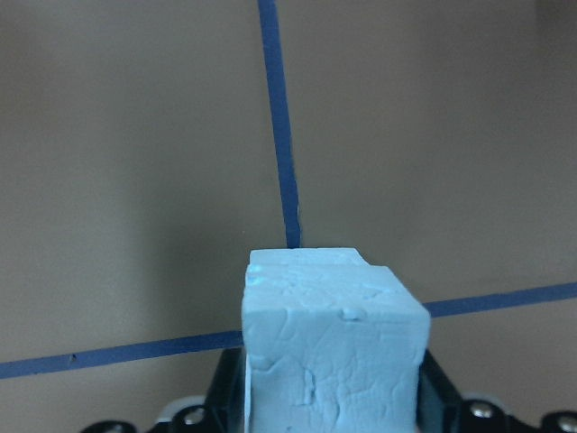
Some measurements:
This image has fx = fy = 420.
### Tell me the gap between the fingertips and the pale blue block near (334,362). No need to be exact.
approximately 2 cm

